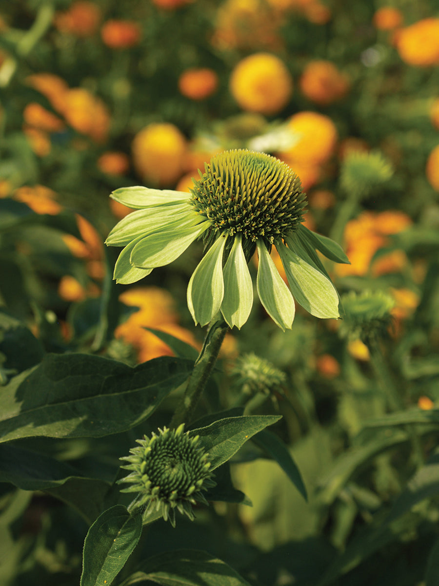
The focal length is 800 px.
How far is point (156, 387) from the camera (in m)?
0.251
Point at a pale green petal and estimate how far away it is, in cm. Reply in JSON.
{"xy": [207, 284], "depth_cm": 23.6}
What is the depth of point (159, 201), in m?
0.262
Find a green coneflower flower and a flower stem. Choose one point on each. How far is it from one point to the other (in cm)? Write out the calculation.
Green coneflower flower: at (231, 239), depth ≈ 25.1 cm
Flower stem: at (201, 372), depth ≈ 24.3 cm
Gap across the image ≈ 4.2 cm
Depth gap = 25.1 − 24.3 = 0.8 cm
Straight-line distance = √(gap across the image² + depth gap²) = √(4.2² + 0.8²) = 4.3 cm
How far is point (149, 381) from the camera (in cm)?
25.3
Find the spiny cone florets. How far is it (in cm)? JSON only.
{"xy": [249, 196], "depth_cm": 26.0}
